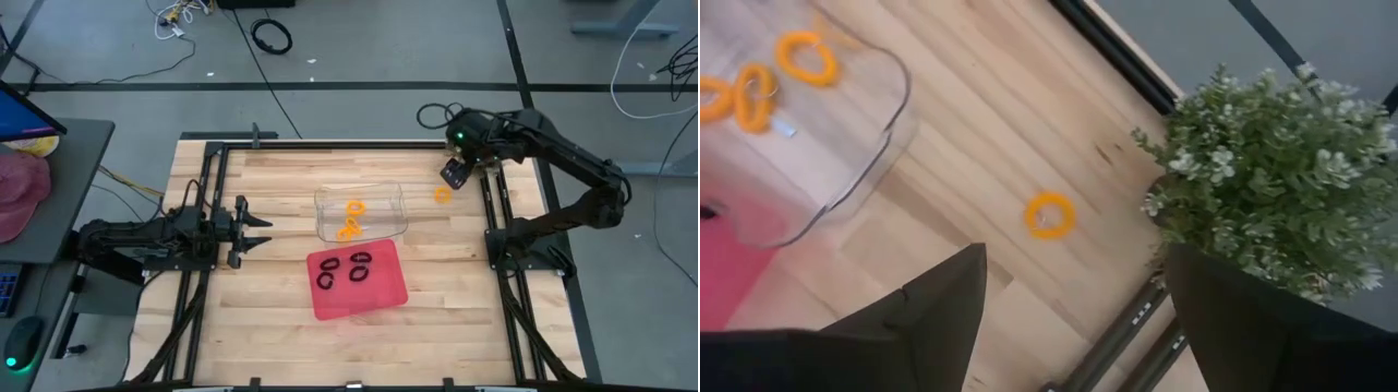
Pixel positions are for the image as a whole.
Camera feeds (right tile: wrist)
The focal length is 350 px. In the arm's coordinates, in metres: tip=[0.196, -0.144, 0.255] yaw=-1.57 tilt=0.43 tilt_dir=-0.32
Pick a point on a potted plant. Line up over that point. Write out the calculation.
Potted plant: pixel (1278, 185)
Going straight down, the gripper lands at: (1019, 229)
Error right in the picture ≈ 0.154 m
Error up in the picture ≈ 0.034 m
Picture right, in the arm's axes = (cos(yaw), sin(yaw)) = (cos(-1.57), sin(-1.57)) = (0.001, -1.000)
Picture up, in the arm's axes = (-sin(yaw), cos(yaw)) = (1.000, 0.001)
Move = error right · picture right + error up · picture up = 0.154 · (0.001, -1.000) + 0.034 · (1.000, 0.001) = (0.034, -0.154) m
Goal = tip + move = (0.196, -0.144) + (0.034, -0.154) = (0.230, -0.298) m
Distance to move = √(0.034² + (-0.154)²) = 0.158 m
Lined up before the move (within 0.02 m)? 0.158 ≥ 0.02, so no
